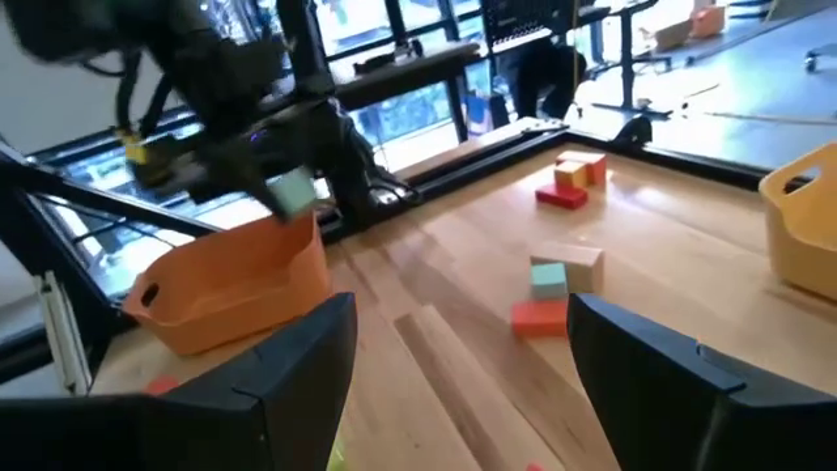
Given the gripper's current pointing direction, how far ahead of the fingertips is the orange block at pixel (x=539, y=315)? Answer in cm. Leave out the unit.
21.8

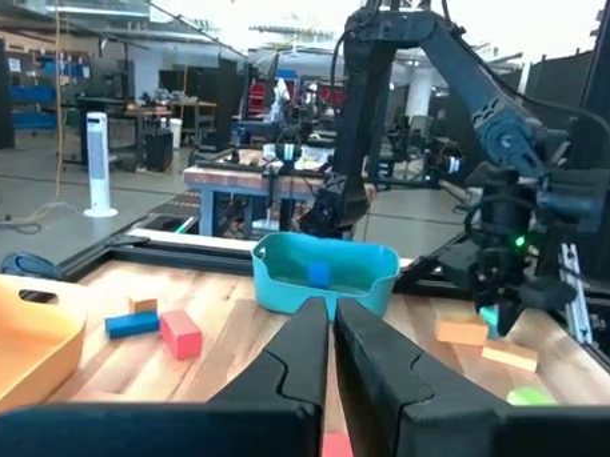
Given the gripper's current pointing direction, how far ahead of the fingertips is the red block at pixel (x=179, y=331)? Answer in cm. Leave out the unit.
32.1

